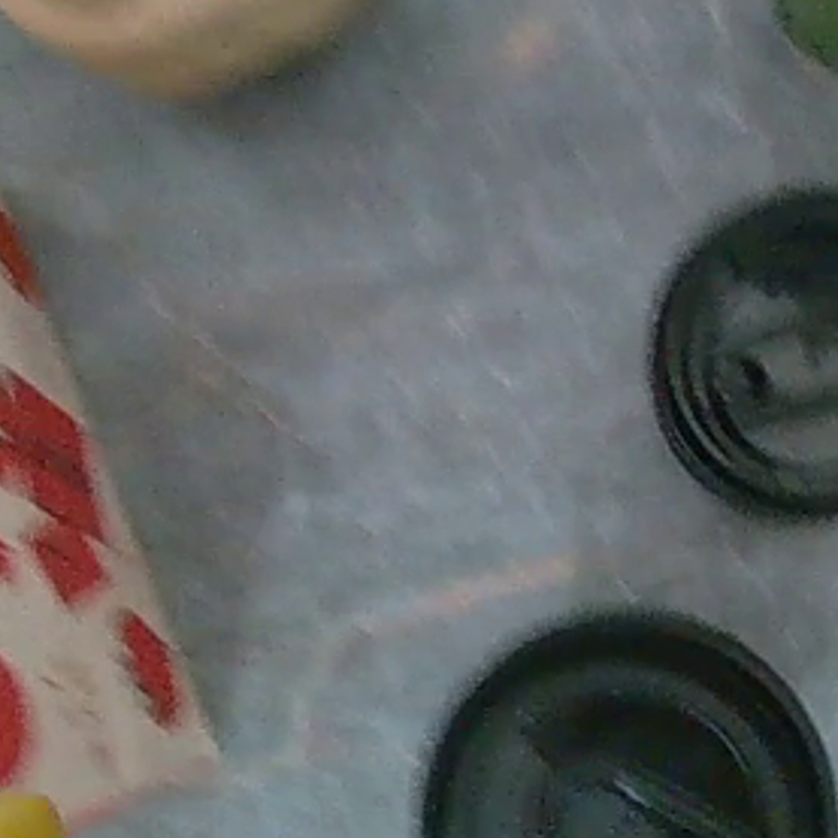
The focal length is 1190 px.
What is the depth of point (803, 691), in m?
0.35
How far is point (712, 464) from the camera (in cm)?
31.5
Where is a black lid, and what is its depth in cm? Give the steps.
Location: (627, 803)
Edges: (425, 825), (836, 825)
Apparent size = 836 - 425 = 411 px
Real size: about 8.4 cm
Distance from the camera = focal length * real size / apparent size = 1190 * 8.4 / 411 = 24.3 cm
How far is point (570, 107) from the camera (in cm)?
37.8
